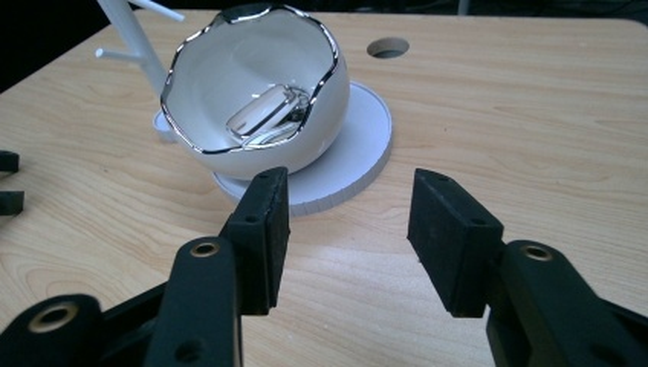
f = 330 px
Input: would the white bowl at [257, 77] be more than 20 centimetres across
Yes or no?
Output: No.
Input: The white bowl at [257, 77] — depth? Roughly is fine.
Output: 0.30 metres.
